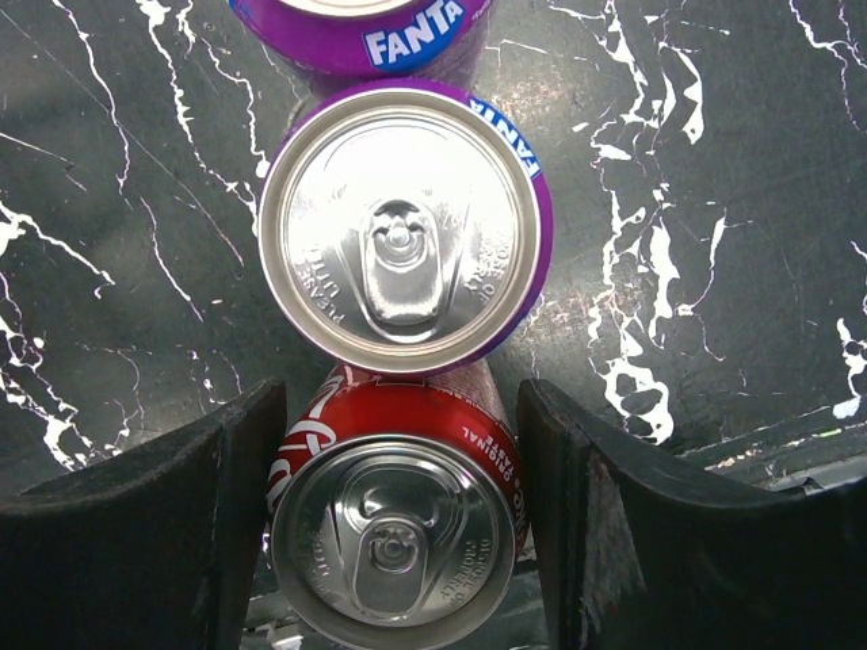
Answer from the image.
The gripper needs to line up with the purple Fanta can near x=342, y=44; what side-to-side move does that take? Roughly is fine. Reply in plain English. -> I'd say 1 centimetre left.
how far r the fingers from the red aluminium cola can near x=396, y=490
Roughly is fine. Reply in plain English. -> 4 centimetres away.
How distant is the purple soda can near x=404, y=226 from the gripper fingertips? Roughly is fine. Reply in plain English. -> The gap is 6 centimetres.
